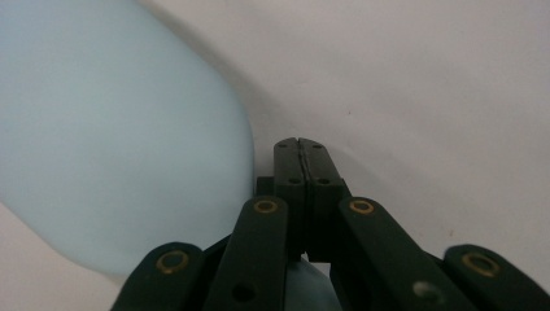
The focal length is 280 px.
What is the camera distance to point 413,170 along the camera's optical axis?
11.6 cm

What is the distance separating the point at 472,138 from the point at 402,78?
0.038m

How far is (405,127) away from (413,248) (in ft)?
0.237

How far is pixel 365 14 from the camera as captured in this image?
12.6cm

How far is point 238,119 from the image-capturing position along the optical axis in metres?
0.099

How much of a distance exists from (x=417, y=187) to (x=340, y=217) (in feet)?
0.197

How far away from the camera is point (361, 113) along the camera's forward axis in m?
0.120

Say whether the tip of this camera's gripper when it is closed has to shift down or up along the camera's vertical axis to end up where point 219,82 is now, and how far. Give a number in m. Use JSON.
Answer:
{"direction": "up", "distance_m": 0.035}

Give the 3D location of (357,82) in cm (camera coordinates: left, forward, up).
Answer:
(-3.6, 12.2, 3.2)

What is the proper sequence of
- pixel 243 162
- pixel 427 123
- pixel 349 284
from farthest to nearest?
pixel 427 123 > pixel 243 162 > pixel 349 284

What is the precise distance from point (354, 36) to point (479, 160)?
0.074 metres

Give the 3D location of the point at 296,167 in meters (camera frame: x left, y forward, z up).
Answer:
(-0.007, 0.086, -0.004)

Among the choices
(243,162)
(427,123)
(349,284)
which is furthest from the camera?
(427,123)

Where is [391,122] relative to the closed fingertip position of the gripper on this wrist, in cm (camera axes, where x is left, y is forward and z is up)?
(-4.1, 0.7, 2.3)

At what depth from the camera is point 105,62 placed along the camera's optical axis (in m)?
0.102

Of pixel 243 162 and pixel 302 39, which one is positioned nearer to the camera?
pixel 243 162

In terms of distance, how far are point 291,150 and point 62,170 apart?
0.081 metres

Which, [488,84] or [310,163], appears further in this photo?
[488,84]

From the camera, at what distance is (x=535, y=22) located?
0.125 meters

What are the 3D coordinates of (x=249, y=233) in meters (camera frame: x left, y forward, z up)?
(0.006, 0.064, -0.018)

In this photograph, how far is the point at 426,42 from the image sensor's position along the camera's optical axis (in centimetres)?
12.4

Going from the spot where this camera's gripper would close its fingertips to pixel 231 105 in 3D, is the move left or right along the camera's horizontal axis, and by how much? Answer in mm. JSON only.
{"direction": "left", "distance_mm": 24}

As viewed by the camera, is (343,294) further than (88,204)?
No

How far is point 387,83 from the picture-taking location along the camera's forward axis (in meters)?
0.121

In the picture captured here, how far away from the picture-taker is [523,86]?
12.1 cm

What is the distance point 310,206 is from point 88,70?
0.093 meters

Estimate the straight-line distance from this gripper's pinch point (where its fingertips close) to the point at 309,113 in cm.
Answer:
2.8
